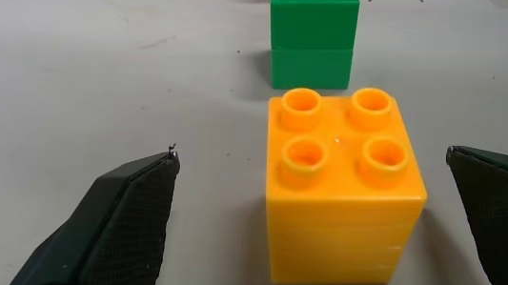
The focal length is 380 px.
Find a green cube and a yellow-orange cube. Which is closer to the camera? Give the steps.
Green cube: pixel (314, 1), depth: about 13.0 cm
Yellow-orange cube: pixel (348, 194), depth: about 7.2 cm
Comparison: 7.2 < 13.0
Answer: yellow-orange cube
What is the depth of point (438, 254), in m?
0.098
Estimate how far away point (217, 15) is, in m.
0.197
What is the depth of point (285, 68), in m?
0.144
